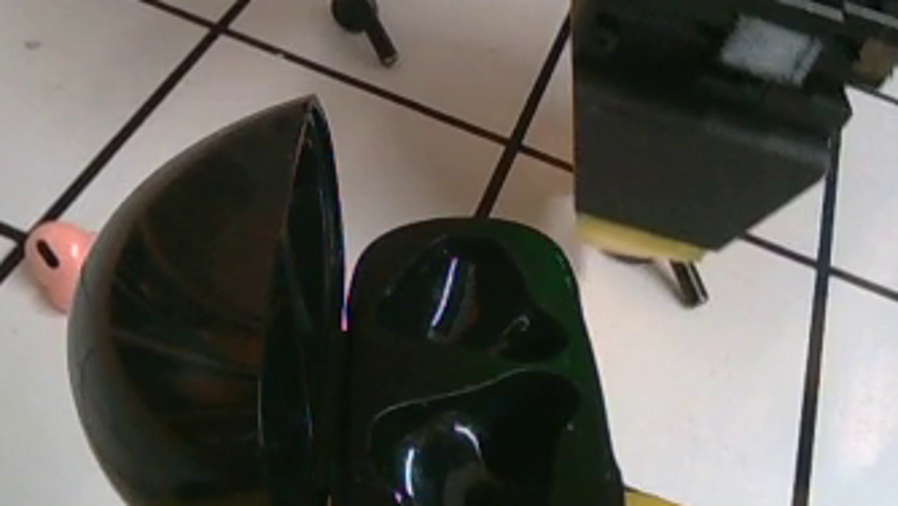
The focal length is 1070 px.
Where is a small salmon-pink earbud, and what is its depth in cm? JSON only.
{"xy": [55, 251], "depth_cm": 24.9}
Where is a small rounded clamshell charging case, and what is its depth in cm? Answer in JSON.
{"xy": [444, 415], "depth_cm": 8.0}
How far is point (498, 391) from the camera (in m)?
0.082
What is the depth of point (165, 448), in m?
0.064
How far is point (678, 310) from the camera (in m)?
0.295
